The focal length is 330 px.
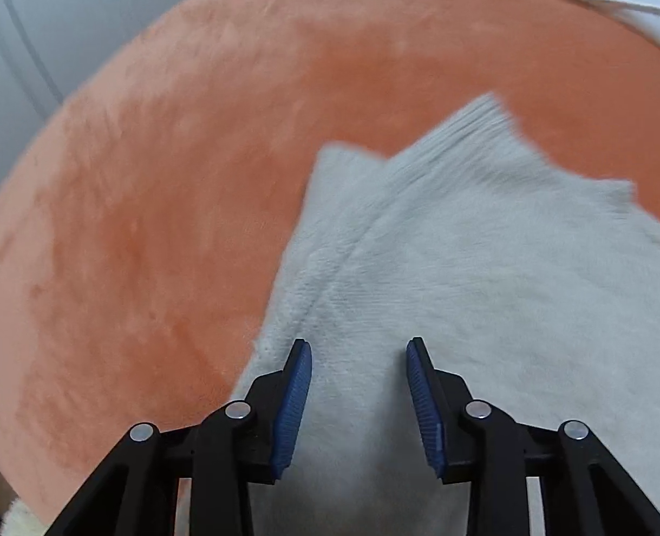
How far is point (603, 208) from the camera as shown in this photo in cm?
15.8

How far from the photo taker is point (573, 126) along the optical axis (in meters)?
0.230

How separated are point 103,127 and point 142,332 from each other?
21.2 cm

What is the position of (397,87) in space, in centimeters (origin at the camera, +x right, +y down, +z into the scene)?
(5.4, -15.0, 24.6)

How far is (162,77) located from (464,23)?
35.6 centimetres

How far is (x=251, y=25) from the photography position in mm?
305

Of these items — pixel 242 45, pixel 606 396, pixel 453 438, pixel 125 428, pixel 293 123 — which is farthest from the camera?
pixel 242 45

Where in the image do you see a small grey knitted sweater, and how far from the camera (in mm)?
[521,315], 137 mm

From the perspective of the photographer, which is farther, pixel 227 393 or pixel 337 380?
pixel 227 393

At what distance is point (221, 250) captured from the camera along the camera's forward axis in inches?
7.38

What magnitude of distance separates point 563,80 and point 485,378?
0.350 m

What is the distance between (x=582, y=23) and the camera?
36.8 centimetres

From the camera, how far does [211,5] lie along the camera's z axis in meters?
0.347

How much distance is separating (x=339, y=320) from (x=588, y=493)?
0.115 meters

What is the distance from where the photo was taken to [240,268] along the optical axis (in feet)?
0.600

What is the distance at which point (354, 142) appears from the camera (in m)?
0.219

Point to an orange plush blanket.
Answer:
[169,180]

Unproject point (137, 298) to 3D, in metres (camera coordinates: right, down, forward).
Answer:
(-0.115, 0.018, 0.176)
